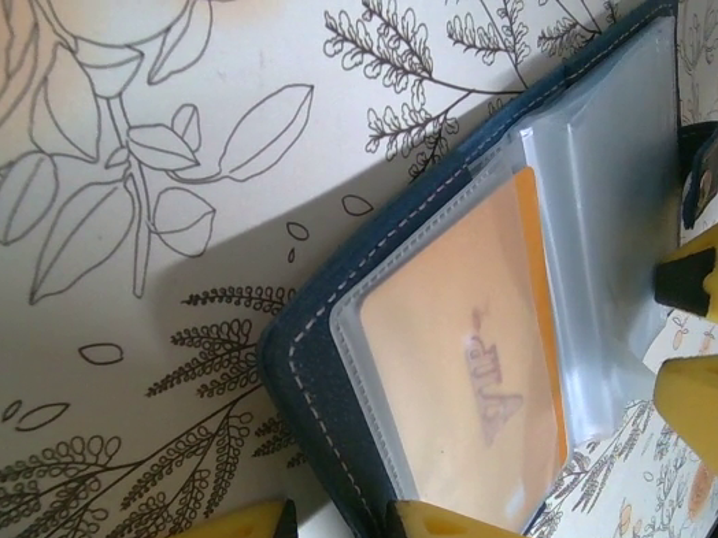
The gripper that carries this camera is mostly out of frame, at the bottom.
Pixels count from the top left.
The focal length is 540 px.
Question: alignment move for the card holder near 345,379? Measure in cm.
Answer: right: 0.1 cm / up: 2.6 cm

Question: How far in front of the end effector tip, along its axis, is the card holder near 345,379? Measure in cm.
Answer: 0.7 cm

